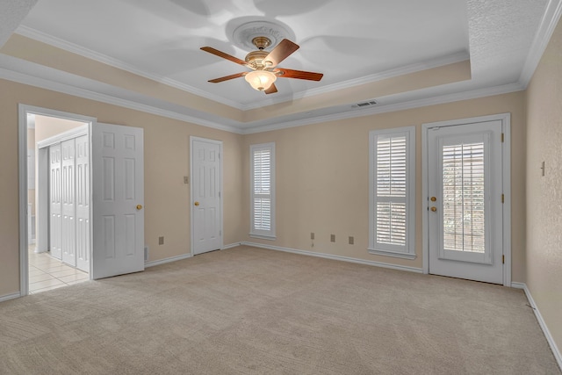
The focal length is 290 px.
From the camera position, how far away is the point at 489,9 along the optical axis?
2.11m

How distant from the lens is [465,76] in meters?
3.50

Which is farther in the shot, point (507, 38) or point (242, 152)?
point (242, 152)

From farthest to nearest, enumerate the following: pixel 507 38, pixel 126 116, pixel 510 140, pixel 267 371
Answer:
pixel 126 116 → pixel 510 140 → pixel 507 38 → pixel 267 371

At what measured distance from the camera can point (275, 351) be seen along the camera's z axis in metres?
2.24

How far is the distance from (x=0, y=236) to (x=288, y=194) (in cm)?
408

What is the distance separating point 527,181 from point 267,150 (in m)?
4.13

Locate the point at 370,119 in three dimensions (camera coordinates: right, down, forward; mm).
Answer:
(1445, -1096, 4688)

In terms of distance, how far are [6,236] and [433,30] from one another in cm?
512

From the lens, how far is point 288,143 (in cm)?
564

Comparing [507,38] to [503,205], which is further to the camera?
[503,205]

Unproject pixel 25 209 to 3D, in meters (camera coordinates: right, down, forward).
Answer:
(-2.97, 0.25, 3.36)

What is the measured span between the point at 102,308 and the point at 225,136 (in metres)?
3.80

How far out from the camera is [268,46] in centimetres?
322

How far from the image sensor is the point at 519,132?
3590 millimetres

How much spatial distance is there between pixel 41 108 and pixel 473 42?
4.71 meters

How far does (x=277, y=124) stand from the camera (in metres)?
5.72

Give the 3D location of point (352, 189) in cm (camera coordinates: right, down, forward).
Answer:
(120, 3, 487)

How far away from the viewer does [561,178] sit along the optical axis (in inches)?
81.1

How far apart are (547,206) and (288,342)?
246 centimetres

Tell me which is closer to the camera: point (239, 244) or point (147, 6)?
point (147, 6)

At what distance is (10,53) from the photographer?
2.87m

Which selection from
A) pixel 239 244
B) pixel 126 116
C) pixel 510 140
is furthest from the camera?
pixel 239 244
